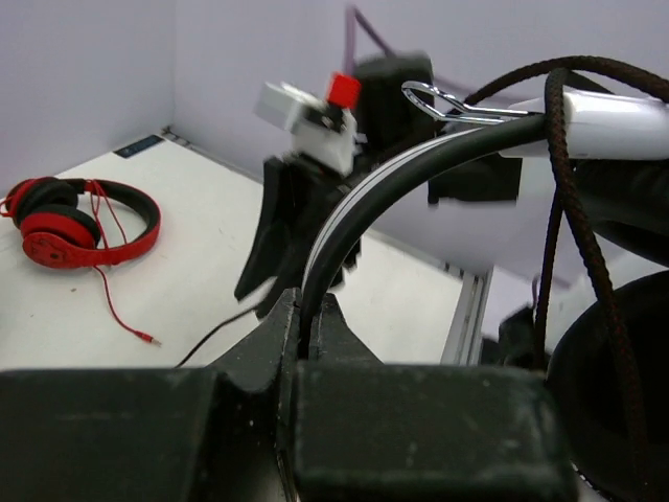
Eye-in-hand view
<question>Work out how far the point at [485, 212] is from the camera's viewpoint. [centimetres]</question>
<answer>74.3 cm.</answer>
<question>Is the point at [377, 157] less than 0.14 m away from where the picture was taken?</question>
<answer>No.</answer>
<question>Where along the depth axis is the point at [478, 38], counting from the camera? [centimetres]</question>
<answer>59.7 cm.</answer>
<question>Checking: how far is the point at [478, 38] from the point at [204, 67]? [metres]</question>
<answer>0.510 m.</answer>
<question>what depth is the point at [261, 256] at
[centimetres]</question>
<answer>33.9 cm.</answer>
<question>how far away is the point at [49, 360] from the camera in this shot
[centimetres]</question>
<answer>46.3 cm.</answer>
